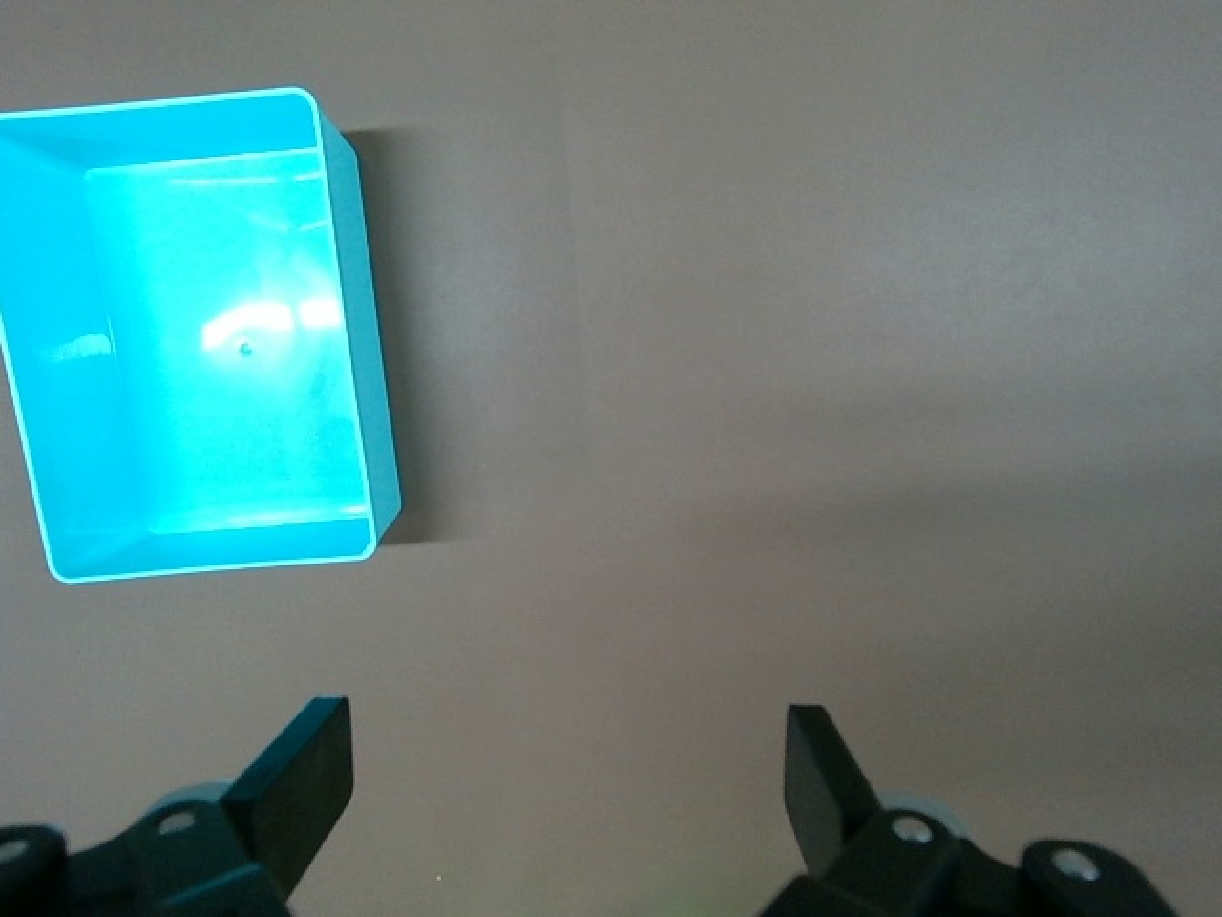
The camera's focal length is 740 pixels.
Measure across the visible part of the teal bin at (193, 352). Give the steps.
True size ≈ 32.3 cm
Edge pixels: (171, 100), (214, 568)
Size in the image = sqrt((214 - 171)^2 + (568 - 100)^2) = 470 px
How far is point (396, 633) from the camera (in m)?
0.642
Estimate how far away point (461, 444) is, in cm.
61.7
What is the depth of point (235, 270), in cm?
59.5
